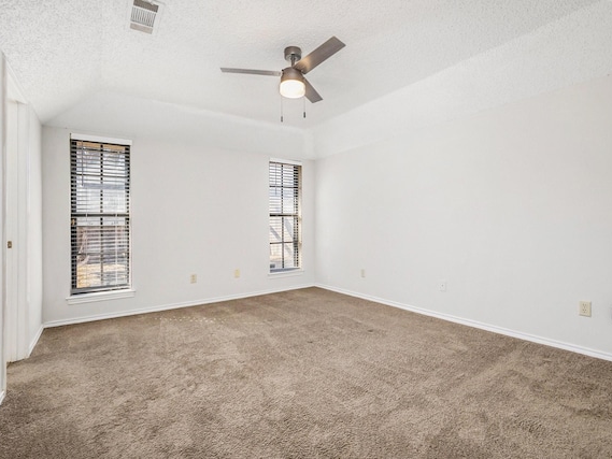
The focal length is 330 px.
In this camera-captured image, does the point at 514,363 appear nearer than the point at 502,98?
Yes

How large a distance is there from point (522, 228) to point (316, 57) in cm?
244

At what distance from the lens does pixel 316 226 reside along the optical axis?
224 inches

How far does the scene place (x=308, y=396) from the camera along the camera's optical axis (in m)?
2.09

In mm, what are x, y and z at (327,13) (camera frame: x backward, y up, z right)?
(-2173, 1441, 145)

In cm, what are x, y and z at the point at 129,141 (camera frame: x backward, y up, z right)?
(-405, 108, -215)

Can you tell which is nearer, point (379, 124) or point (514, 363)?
point (514, 363)

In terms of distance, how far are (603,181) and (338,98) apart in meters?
2.56

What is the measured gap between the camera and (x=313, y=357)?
271cm

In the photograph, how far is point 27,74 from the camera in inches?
94.0

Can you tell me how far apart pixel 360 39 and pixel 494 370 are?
269cm

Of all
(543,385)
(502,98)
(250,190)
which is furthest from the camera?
(250,190)

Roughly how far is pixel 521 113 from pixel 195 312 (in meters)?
4.19

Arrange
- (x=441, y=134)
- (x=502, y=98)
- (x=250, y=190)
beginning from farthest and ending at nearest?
1. (x=250, y=190)
2. (x=441, y=134)
3. (x=502, y=98)

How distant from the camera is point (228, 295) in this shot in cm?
481

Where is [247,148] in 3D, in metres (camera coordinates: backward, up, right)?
(-4.86, 1.19, -0.86)

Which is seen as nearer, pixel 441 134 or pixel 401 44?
pixel 401 44

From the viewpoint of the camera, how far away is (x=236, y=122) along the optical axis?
433cm

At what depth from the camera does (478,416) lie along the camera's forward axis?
1.82 metres

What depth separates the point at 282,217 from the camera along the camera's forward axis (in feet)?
17.9

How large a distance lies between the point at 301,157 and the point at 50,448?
4590mm

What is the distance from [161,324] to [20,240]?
5.09ft

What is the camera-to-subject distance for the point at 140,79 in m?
3.14
